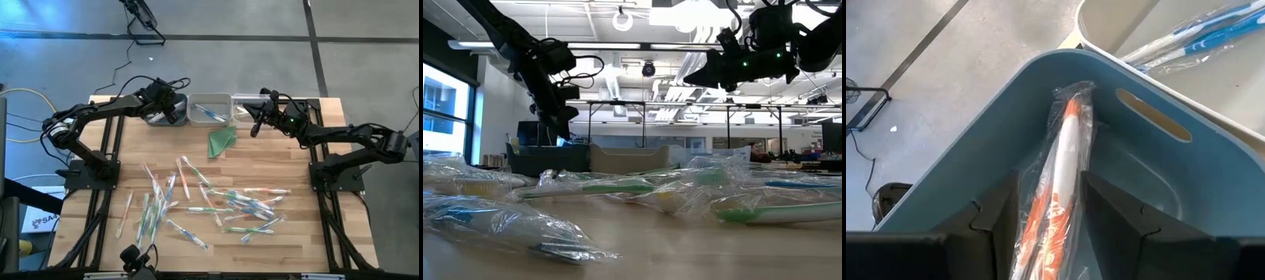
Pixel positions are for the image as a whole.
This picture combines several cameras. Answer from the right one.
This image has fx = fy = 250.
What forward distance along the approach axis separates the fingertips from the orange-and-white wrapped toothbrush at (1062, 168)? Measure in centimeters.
4.9 cm forward.
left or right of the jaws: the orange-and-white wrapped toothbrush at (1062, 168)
Pretty sure it's right.
